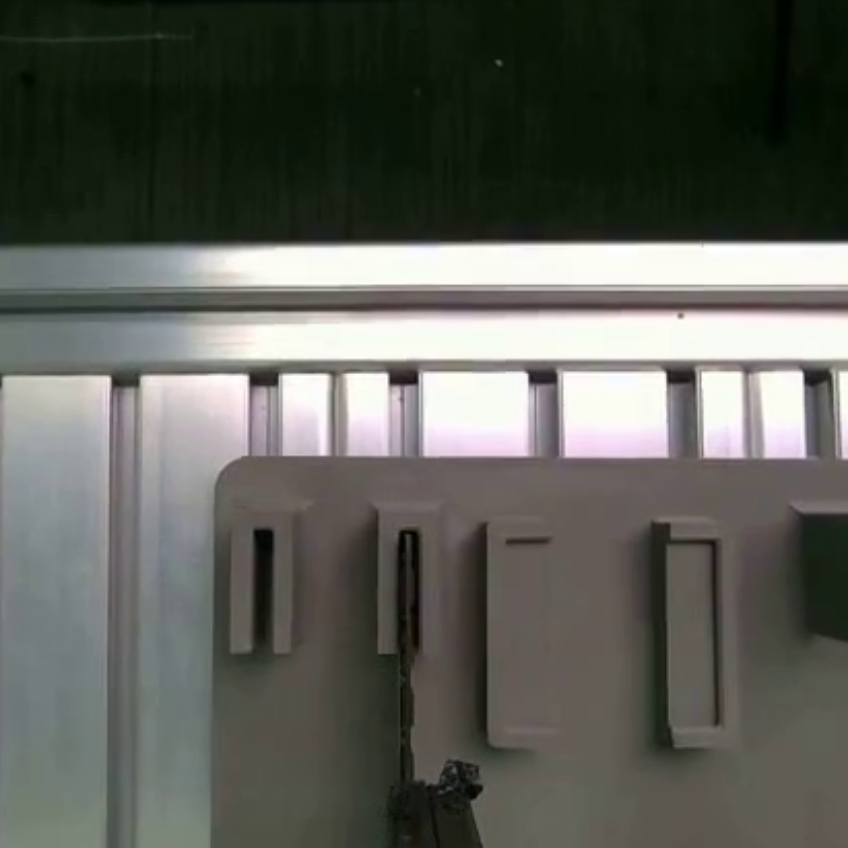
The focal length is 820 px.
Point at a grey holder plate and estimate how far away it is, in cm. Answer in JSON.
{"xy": [642, 688], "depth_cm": 22.0}
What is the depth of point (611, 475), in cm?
22.4
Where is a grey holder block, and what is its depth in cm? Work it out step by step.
Position in the image: (696, 646)
Endpoints: (691, 518), (700, 747)
Size in pixels = sqrt((700 - 691)^2 + (747 - 518)^2) = 229 px
True size ≈ 5.9 cm
Distance from the camera = focal length * true size / size in pixels = 820 * 5.9 / 229 = 21.1 cm
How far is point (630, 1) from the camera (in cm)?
108.7
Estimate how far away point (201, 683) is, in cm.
22.5
